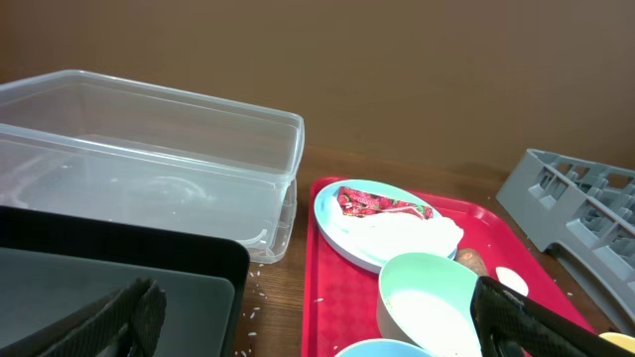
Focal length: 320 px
<question>fingertips to the plate at [346, 238], forward component along the gripper's axis only?</question>
<answer>24.2 centimeters</answer>
<question>If the gripper were to line up with the plate at [346, 238], would it shift left or right?</question>
<answer>right</answer>
